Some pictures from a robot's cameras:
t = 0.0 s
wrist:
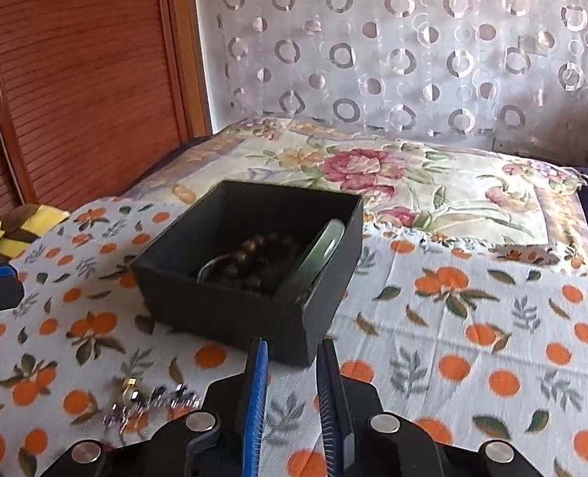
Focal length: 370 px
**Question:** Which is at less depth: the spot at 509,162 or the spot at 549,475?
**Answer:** The spot at 549,475

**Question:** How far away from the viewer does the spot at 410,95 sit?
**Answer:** Approx. 186 cm

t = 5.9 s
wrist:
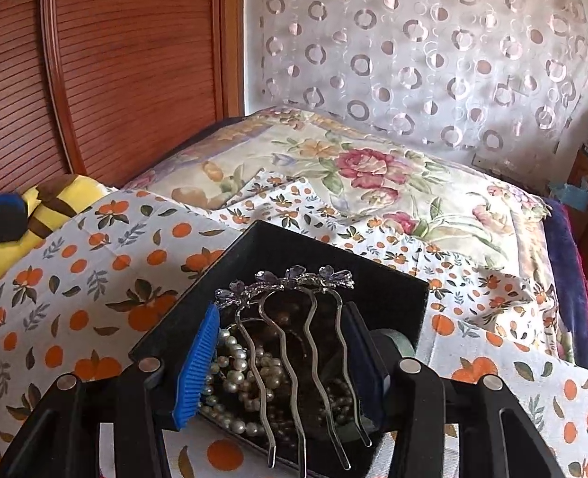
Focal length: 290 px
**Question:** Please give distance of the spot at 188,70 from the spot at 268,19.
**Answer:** Approx. 118 cm

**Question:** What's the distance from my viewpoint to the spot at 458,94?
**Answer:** Approx. 144 cm

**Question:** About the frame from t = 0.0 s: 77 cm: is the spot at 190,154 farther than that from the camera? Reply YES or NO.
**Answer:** YES

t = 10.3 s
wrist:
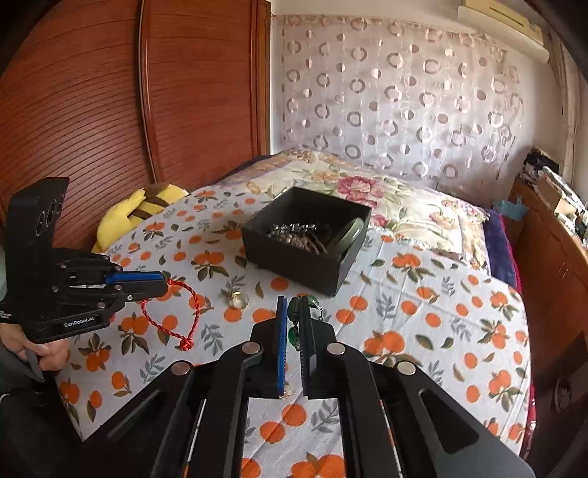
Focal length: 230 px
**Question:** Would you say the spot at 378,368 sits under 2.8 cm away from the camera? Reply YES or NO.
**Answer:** NO

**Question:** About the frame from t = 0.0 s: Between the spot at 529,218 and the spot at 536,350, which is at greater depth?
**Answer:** The spot at 529,218

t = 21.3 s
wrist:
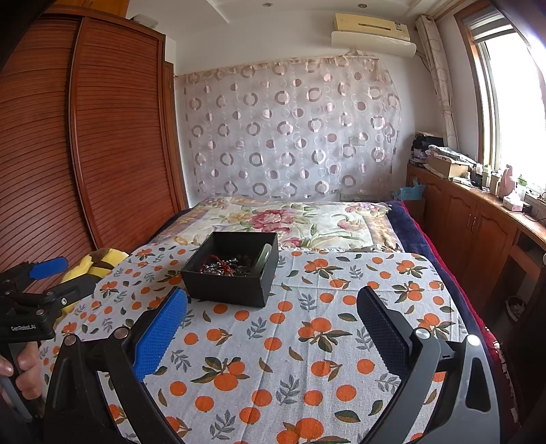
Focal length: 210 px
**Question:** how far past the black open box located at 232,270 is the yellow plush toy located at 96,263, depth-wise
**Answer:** Approx. 18 cm

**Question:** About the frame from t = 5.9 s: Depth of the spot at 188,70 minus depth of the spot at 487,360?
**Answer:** Approx. 75 cm

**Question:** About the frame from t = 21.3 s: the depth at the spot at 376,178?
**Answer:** Approx. 192 cm

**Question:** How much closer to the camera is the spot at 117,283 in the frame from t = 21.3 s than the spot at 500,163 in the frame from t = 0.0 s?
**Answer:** 76 cm

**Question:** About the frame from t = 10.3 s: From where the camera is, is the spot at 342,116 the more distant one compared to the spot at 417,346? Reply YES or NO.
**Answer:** YES

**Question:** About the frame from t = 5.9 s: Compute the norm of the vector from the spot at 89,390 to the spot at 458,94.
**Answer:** Approx. 199 cm

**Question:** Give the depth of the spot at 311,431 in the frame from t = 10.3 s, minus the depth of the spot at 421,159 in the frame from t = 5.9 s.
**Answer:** -92 cm

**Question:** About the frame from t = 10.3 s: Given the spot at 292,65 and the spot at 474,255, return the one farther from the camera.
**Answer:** The spot at 292,65

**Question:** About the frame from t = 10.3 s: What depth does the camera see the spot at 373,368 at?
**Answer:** Approx. 7 cm

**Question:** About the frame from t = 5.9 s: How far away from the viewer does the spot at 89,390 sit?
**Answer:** Approx. 6 cm

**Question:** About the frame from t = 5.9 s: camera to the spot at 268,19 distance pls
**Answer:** Approx. 164 cm

